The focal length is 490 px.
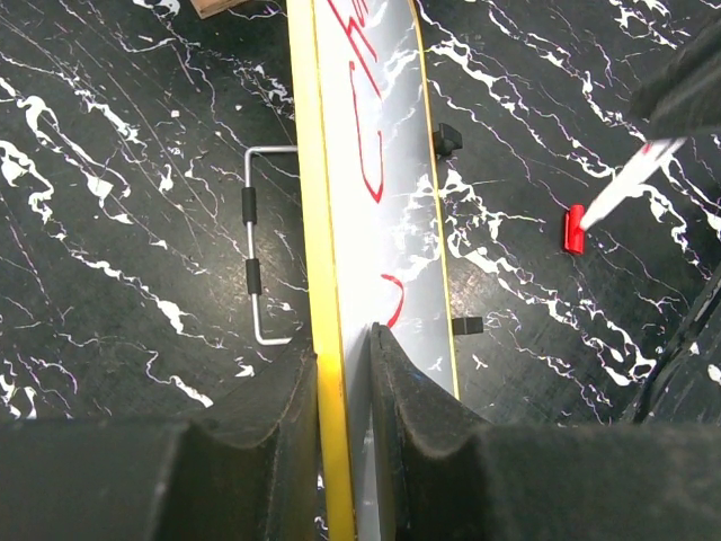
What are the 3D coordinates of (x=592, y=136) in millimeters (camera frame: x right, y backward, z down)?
(209, -440, -120)

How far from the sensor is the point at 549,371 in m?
0.410

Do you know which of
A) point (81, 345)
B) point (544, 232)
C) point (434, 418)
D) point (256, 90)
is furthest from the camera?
point (544, 232)

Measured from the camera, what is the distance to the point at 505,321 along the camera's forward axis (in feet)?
1.336

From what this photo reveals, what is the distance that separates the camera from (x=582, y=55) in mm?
448

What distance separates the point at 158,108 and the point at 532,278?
33.3 centimetres

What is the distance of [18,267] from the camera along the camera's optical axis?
0.344 metres

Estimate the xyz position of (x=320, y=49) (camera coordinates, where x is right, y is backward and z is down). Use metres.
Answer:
(-0.011, -0.134, -0.061)

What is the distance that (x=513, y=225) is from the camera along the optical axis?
1.369ft

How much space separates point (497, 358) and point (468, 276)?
72mm

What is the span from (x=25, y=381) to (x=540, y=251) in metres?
0.412

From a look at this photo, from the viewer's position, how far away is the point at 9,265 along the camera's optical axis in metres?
0.344

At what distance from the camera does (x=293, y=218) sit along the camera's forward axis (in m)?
0.383

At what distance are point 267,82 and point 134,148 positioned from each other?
116mm

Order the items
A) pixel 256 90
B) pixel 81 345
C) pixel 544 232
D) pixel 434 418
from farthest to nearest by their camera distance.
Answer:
pixel 544 232
pixel 256 90
pixel 81 345
pixel 434 418

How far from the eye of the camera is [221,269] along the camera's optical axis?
0.370 m

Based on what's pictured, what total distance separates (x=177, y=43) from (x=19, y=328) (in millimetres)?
246

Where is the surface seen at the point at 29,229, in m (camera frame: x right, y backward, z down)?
(-0.241, -0.349, -0.030)

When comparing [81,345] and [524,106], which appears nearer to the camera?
[81,345]

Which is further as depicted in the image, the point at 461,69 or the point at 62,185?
the point at 461,69

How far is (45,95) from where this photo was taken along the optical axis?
360 mm

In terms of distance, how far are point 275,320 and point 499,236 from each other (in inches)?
7.85

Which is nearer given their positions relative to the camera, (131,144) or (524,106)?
(131,144)
